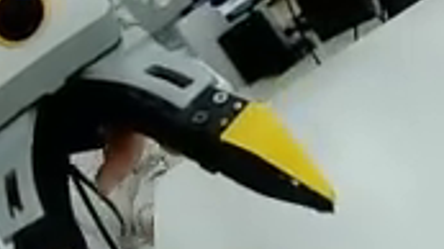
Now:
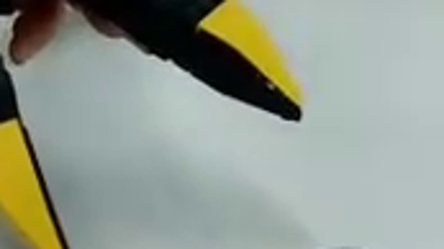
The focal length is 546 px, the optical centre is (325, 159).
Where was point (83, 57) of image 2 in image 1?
hidden
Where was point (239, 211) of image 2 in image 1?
out of view
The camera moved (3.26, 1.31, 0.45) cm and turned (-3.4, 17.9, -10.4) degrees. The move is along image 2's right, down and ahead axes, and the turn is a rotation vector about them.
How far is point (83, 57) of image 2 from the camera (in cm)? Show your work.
Match in image 1: hidden, so can't triangulate
Depth ~ 46.6 cm
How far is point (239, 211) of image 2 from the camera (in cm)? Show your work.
Match in image 1: out of view, so can't triangulate
Depth ~ 22.3 cm
